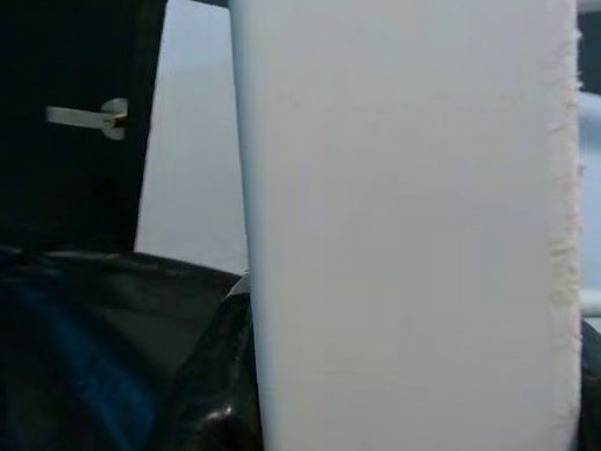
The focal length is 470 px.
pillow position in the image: no pillow in view
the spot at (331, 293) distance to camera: 6cm
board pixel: (407, 217)
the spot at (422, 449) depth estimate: 6cm
